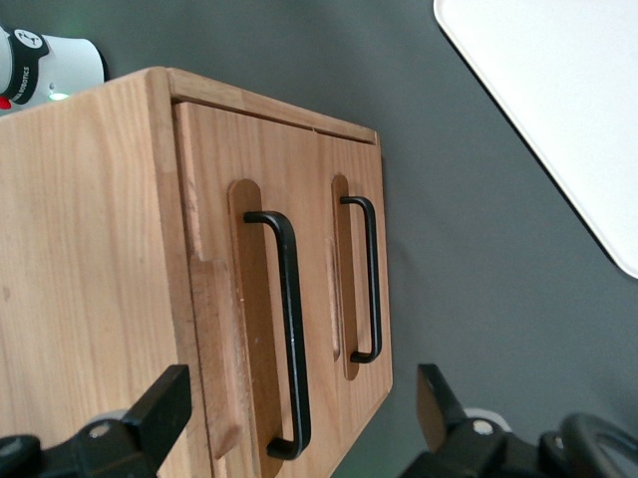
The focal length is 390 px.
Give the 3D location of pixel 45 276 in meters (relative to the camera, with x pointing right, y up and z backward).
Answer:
(-0.198, -0.026, -0.271)

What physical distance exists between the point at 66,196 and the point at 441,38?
1.329 ft

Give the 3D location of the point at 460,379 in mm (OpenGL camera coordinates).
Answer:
(171, -177, -480)

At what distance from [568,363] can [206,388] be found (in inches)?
15.35

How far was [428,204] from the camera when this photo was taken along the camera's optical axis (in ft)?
1.537

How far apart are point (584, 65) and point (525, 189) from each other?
0.422 ft

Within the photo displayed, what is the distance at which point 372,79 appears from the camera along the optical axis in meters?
0.479

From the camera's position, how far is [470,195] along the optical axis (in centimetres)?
44.3

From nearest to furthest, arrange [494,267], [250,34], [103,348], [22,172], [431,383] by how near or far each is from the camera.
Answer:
1. [431,383]
2. [103,348]
3. [22,172]
4. [494,267]
5. [250,34]

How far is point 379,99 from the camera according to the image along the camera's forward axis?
0.479 meters

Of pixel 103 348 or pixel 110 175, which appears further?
pixel 103 348

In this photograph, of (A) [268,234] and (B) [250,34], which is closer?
(A) [268,234]

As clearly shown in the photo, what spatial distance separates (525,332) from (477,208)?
15.1 centimetres

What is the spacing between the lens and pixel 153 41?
660 millimetres

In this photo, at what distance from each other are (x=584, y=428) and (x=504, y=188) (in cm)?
37.1

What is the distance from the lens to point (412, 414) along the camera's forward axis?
1.706ft

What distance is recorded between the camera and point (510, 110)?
1.330 ft

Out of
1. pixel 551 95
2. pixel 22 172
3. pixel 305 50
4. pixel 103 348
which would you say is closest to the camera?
pixel 103 348

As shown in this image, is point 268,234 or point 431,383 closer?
point 431,383

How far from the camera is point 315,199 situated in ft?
1.101

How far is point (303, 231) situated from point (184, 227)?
0.379ft

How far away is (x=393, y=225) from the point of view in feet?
1.624

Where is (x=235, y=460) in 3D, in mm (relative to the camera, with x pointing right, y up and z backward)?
(-55, -139, -240)
